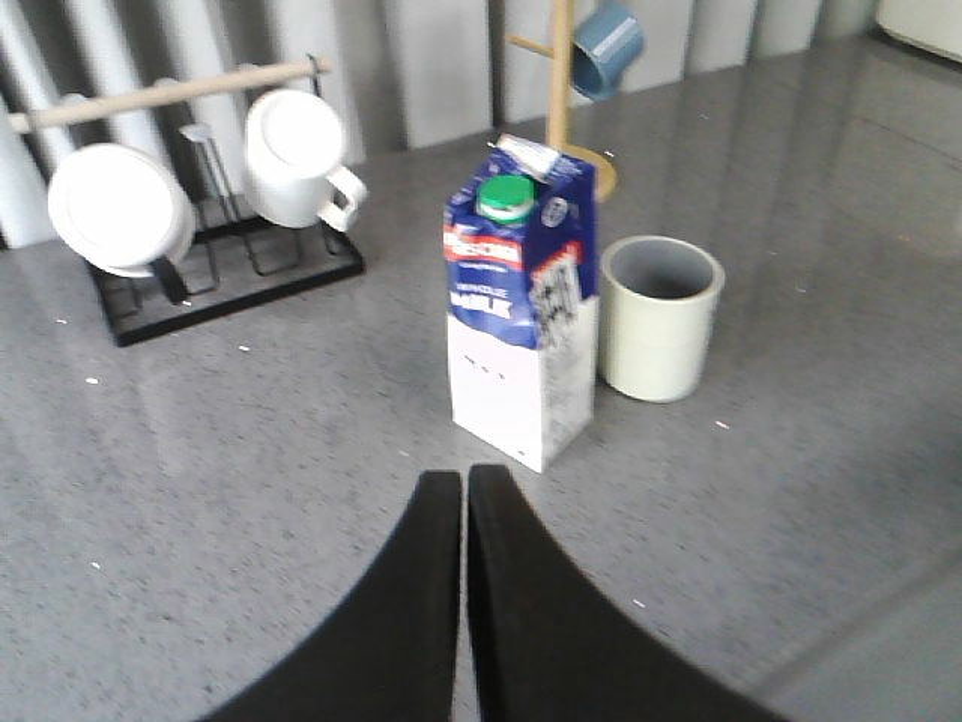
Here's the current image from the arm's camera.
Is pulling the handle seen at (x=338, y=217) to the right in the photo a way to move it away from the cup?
No.
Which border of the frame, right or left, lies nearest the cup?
Right.
